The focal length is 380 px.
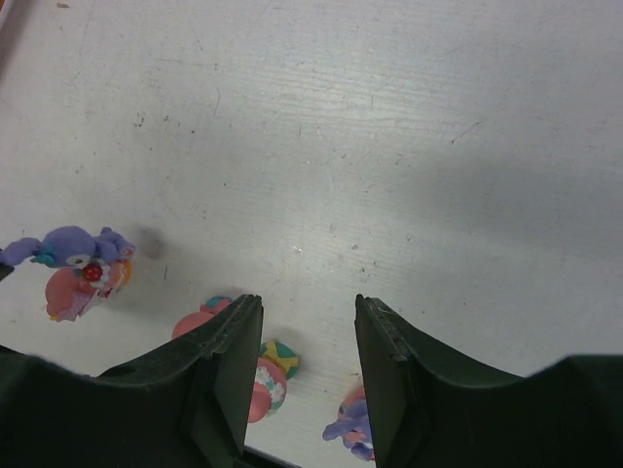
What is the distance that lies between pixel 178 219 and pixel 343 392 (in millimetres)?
193

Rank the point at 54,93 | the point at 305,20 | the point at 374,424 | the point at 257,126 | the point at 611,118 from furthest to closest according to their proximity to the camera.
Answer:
the point at 54,93
the point at 257,126
the point at 305,20
the point at 611,118
the point at 374,424

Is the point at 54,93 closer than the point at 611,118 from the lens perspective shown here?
No

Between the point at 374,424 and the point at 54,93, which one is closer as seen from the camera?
the point at 374,424

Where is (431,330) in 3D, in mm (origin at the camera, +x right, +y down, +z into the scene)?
(87, 69, 273)

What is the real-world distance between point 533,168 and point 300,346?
0.209 metres

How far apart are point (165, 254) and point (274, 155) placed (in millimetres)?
132

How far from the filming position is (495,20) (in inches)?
8.78

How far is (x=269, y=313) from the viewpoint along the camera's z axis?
1.017ft

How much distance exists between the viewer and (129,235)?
335mm

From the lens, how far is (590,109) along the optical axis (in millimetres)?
219

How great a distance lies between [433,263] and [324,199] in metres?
0.088

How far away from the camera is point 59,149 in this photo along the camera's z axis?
33.8cm

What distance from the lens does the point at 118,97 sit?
310 millimetres

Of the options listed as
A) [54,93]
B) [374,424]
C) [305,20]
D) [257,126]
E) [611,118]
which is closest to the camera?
[374,424]

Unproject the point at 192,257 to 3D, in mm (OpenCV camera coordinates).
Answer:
(-98, 21, 321)

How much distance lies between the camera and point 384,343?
0.097 m

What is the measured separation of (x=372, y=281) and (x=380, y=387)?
6.98 inches

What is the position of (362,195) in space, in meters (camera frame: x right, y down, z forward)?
(0.037, -0.026, 0.268)

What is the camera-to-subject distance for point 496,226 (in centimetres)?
24.6

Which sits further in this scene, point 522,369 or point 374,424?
point 522,369

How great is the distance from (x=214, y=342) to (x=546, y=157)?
0.228 m

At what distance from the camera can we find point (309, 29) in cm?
25.5
